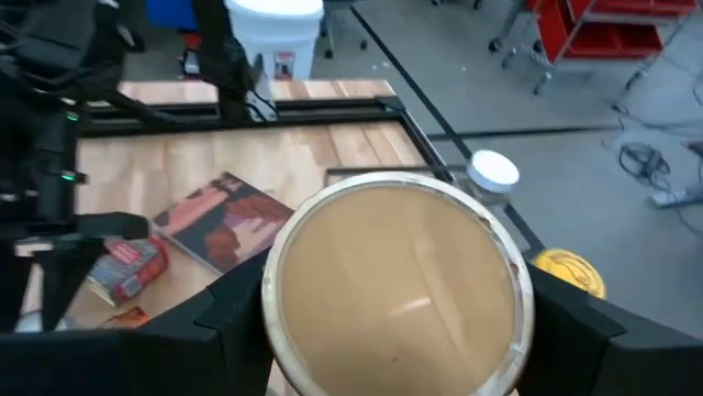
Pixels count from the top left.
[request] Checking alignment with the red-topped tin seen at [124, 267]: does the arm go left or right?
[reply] left
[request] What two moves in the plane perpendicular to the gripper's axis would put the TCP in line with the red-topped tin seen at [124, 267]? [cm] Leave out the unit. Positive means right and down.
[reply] -28.5, 16.8
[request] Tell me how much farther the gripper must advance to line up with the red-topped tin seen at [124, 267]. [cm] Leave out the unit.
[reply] 27.1
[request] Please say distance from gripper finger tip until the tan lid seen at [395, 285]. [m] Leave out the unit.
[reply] 0.030
